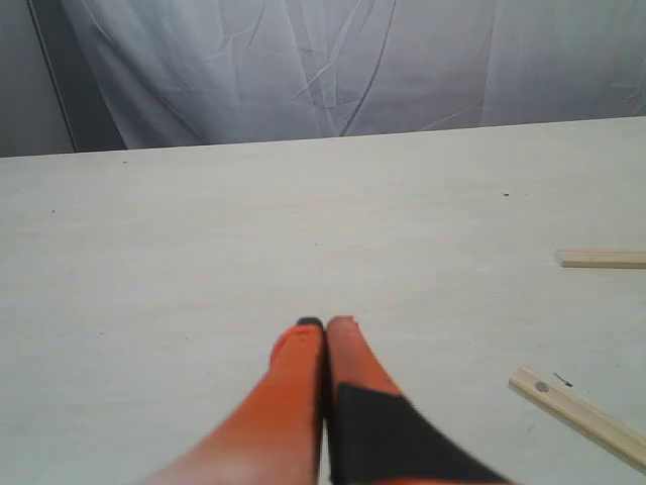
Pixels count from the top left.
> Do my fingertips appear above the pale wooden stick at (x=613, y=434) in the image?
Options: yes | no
yes
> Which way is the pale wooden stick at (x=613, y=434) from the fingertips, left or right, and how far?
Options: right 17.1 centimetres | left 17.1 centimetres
right 17.1 centimetres
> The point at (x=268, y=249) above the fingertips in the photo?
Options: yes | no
yes
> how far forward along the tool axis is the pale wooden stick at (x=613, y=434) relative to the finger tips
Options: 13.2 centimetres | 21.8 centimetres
13.2 centimetres
